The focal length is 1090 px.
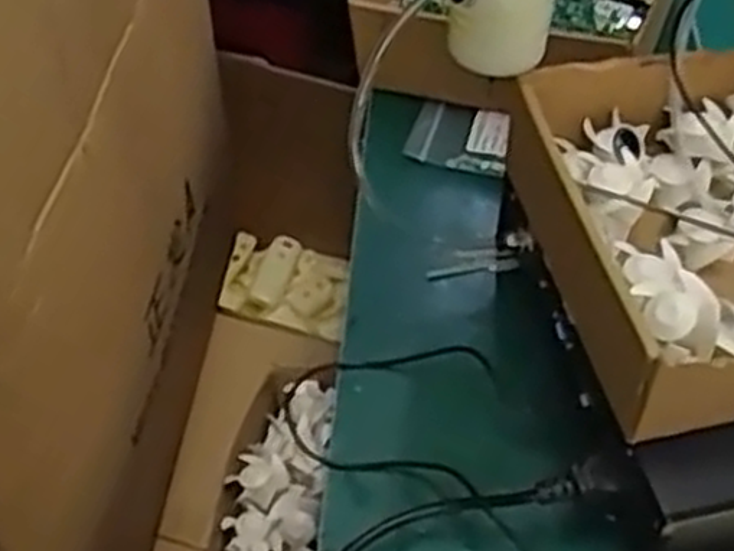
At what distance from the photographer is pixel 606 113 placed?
617mm

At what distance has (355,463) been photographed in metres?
0.59

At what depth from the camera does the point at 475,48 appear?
555 millimetres

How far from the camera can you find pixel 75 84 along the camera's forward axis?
54.5 cm

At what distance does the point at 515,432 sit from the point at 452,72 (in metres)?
0.28

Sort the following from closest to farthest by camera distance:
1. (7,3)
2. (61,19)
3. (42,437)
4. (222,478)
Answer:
1. (7,3)
2. (61,19)
3. (42,437)
4. (222,478)

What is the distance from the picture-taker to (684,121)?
0.61 meters

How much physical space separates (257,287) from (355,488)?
36.27 inches

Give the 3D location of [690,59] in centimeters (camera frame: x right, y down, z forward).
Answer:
(18.4, -12.2, 60.5)

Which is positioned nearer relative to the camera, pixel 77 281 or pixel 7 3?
pixel 7 3

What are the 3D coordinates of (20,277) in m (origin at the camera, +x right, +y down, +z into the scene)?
(-0.156, 0.000, 0.506)

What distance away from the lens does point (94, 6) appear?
0.56 m

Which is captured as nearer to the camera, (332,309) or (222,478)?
(222,478)

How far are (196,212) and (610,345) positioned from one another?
1.356ft

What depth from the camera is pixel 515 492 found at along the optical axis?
542mm

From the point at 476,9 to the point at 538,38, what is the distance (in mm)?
47

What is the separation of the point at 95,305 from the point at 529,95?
0.26 meters

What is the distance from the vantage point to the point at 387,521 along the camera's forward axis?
1.844 feet

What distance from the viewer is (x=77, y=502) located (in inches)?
25.58

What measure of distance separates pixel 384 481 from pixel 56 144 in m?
0.24

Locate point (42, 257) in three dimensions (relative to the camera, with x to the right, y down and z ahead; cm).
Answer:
(-15.5, -0.9, 53.5)

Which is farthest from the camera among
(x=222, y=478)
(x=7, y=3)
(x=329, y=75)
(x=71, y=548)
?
(x=329, y=75)

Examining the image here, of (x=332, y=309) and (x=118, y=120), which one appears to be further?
(x=332, y=309)
